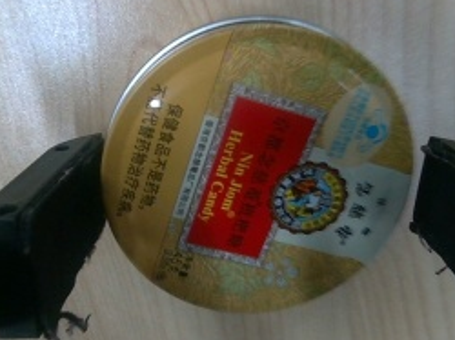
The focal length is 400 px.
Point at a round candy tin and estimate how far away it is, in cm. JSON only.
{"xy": [257, 164], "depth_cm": 8.7}
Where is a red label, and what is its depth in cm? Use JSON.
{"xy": [266, 135], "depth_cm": 8.5}
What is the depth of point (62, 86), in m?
0.100
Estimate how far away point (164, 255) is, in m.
0.093
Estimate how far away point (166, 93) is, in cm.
7.4
